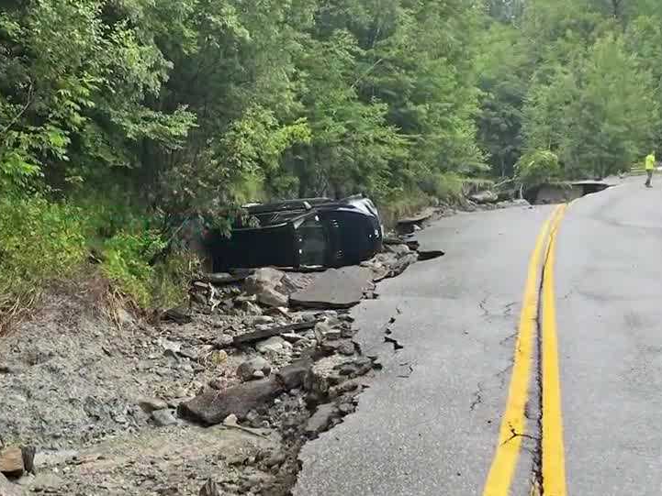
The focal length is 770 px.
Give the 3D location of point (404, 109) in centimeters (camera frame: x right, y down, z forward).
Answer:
(242, -457, 2537)

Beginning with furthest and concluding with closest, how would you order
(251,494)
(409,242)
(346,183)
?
(346,183) → (409,242) → (251,494)

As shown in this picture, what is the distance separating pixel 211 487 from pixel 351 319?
4.76 meters

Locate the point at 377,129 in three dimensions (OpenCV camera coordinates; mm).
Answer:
(1349, -3404, 22178)

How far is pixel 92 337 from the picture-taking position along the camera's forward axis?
762cm

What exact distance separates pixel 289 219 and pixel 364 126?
8632mm

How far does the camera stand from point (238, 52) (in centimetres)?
1174

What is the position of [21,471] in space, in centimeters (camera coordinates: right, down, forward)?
(-201, 146, 514)

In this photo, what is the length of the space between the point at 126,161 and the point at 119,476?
591cm

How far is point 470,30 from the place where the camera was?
105 ft

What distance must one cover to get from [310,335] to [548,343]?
2.89 metres

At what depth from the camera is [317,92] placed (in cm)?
1866

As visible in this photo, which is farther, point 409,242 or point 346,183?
point 346,183

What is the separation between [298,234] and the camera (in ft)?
42.0

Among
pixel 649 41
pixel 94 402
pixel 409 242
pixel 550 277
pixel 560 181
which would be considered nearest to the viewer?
pixel 94 402

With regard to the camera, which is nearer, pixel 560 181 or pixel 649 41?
pixel 560 181

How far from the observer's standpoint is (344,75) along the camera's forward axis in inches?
882

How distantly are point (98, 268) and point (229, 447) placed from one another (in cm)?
371

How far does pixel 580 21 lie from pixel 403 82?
5792 centimetres

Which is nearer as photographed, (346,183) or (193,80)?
(193,80)

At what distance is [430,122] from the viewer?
27.1 metres

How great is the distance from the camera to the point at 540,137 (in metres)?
54.0

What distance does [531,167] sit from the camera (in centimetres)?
4896
